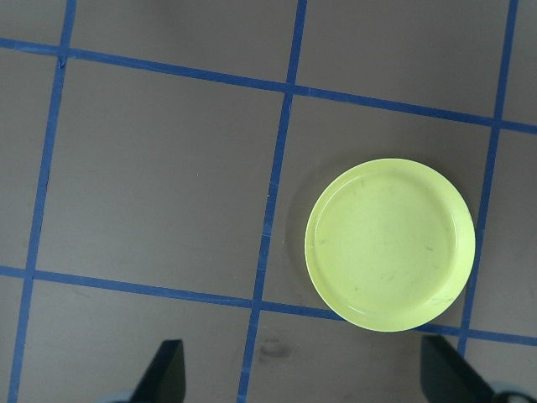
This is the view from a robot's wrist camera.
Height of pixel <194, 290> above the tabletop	0.0 centimetres
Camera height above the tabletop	42.0 centimetres
